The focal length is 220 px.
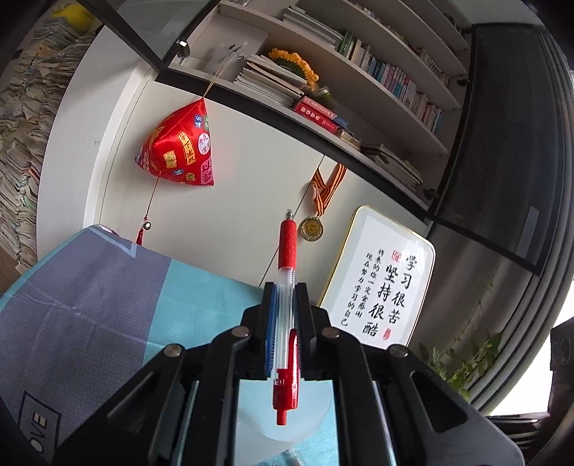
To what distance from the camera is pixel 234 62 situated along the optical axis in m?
0.468

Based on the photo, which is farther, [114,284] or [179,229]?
[179,229]

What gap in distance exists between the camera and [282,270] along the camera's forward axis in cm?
13.1

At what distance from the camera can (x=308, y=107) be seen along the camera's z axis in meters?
0.523

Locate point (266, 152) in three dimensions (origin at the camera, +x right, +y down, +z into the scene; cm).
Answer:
(-5.5, -20.3, 51.9)

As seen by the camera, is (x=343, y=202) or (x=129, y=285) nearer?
(x=129, y=285)

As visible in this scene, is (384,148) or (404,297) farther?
(384,148)

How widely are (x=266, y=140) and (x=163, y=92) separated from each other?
304mm

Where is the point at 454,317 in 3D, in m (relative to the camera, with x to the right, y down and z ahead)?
(0.582, 0.293, 0.568)

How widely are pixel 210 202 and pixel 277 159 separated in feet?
0.657

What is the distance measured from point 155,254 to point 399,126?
3.038ft

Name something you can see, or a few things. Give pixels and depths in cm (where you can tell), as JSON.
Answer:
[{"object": "cup", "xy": [287, 416]}, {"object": "red pen", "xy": [288, 244], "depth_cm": 14.3}]

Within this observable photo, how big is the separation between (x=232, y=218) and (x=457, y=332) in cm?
81.3

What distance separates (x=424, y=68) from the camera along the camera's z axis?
56.1cm

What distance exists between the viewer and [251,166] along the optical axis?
0.522 m

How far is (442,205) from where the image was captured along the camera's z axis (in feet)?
2.372

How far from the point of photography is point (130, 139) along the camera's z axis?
1.358ft

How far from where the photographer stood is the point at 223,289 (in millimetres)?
338
